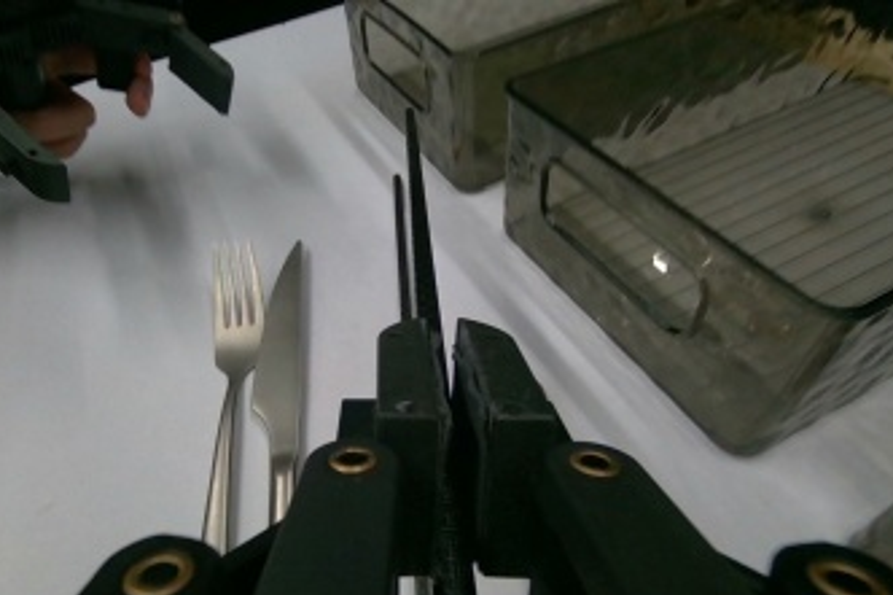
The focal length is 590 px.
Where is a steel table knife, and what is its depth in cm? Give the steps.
Location: (275, 389)
Endpoints: (254, 382), (302, 382)
Size in pixels = 302 − 254 = 48 px
Real size ≈ 2.1 cm
Distance = focal length × real size ÷ size in pixels = 590 × 2.1 ÷ 48 = 25.8 cm
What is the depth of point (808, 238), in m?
0.262
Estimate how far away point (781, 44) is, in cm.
29.4
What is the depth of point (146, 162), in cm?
37.9
